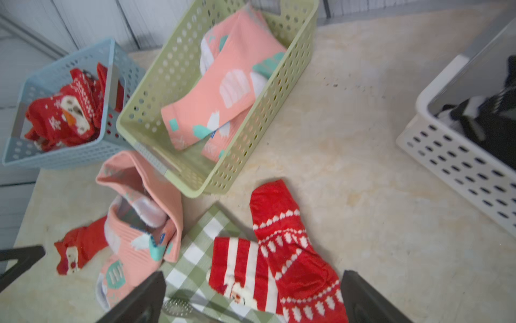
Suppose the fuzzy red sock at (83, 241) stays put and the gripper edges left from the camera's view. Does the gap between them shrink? yes
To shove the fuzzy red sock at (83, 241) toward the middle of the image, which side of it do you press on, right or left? left
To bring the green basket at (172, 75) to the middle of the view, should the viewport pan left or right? left
